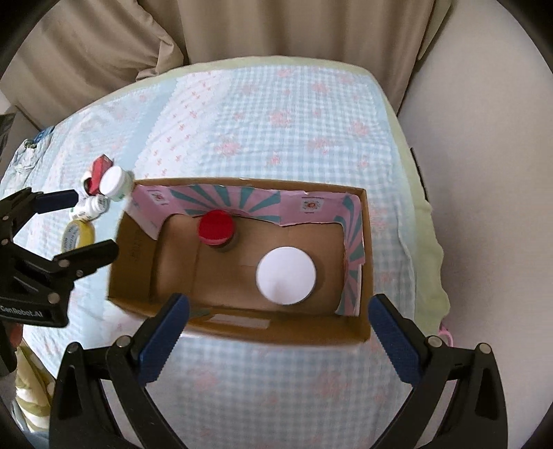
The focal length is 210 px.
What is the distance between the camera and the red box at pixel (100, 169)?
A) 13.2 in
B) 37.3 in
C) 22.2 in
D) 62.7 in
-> A
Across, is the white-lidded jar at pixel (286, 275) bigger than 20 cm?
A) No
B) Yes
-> A
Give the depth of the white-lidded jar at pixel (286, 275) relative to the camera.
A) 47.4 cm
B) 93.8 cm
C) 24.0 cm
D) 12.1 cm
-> C
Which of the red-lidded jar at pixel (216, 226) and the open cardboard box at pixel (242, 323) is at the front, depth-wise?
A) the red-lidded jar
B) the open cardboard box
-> B
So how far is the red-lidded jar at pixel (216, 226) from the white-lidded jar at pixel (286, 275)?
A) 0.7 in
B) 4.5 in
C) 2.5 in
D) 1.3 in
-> B
